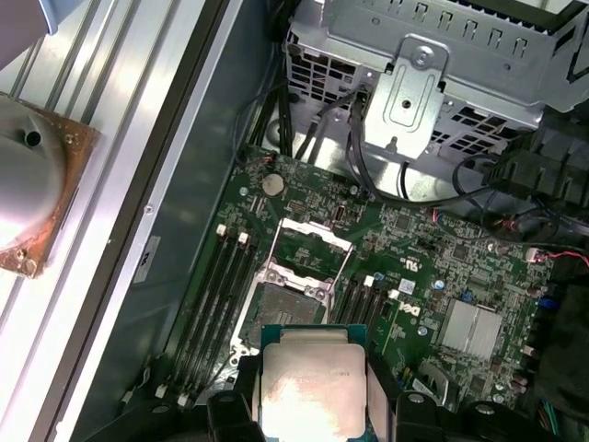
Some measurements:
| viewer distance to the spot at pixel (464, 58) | 10.2 inches |
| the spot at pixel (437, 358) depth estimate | 12.7 inches |
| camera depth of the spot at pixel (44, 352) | 13.6 inches |
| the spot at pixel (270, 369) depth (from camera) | 5.8 inches |
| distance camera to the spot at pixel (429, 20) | 10.3 inches |
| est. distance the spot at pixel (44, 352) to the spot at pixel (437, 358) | 14.4 inches |
